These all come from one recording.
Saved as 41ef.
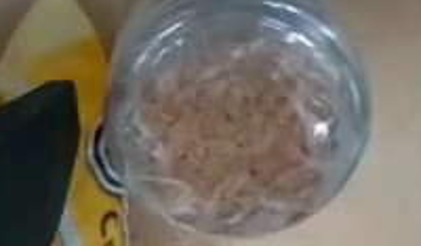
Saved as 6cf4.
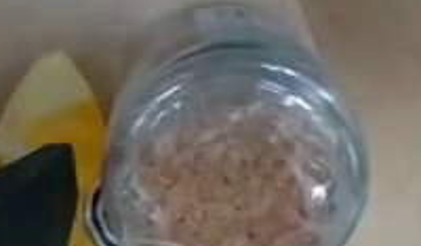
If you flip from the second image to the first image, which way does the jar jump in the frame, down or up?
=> Up
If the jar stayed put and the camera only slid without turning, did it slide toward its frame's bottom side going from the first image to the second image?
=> No
